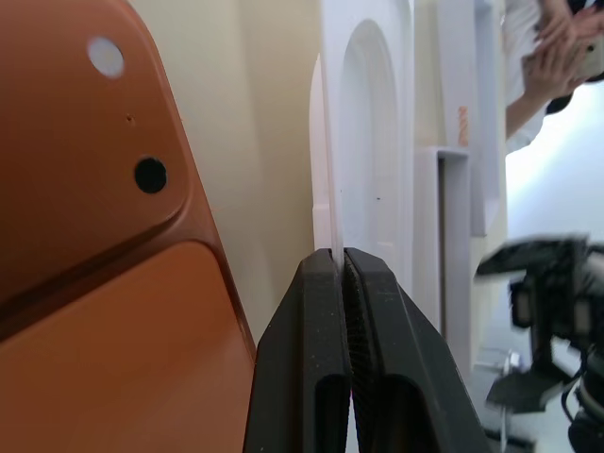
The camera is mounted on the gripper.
From where the picture was taken, the spot at <246, 187> is about 115mm away.
From where the picture was taken, the spot at <525, 100> is about 834mm away.
From where the picture was taken, the spot at <256, 247> is about 119mm away.
